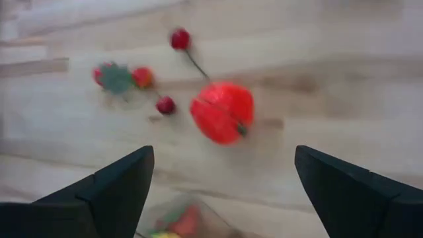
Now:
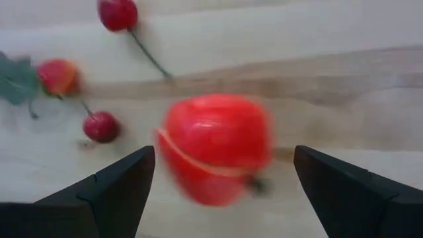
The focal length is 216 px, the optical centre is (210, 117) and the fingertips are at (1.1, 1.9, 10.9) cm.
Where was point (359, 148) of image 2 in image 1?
[322, 118]
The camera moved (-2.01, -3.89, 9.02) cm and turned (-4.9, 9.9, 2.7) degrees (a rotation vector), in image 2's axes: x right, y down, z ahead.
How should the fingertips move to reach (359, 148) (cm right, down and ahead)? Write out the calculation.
In image 1: (322, 118)
Lens distortion: small
Corrected for the turn = (322, 118) rotated by (4.9, -9.9, -2.7) degrees = (278, 96)
Disparity in x = 278 − 359 = -81 px
Pixels from centre = 278 − 210 = 68 px
Depth = (focal length × move right − pixels from centre × move ahead) / disparity = (216 × (-2.01) − 68 × 9.02) / (-81) = (-434.16 − 613.36) / (-81) = -1047.52 / (-81) = 12.9 cm
Right of the camera = (x − centre x) × depth / focal length = (359 − 210) × 12.9 / 216 = 8.9 cm
Down from the camera = (y − centre y) × depth / focal length = (148 − 117) × 12.9 / 216 = 1.9 cm
From the fingertips = (right, down, depth) − fingertips = (8.9, 1.9, 12.9) − (1.1, 1.9, 10.9) = (7.8, 0.0, 2.0) cm
Between the fingers? no
